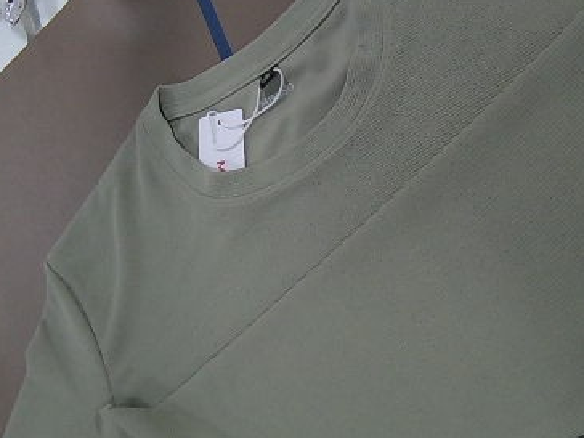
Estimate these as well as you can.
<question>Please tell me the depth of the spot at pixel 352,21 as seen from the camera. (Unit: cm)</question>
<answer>44.9 centimetres</answer>
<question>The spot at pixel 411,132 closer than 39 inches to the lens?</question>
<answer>yes</answer>
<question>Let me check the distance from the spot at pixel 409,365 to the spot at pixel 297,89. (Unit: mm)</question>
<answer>184 millimetres</answer>
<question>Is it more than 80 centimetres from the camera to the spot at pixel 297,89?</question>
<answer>no</answer>
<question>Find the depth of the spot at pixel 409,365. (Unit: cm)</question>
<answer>41.4 centimetres</answer>
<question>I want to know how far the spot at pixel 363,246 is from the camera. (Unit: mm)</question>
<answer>436 millimetres</answer>
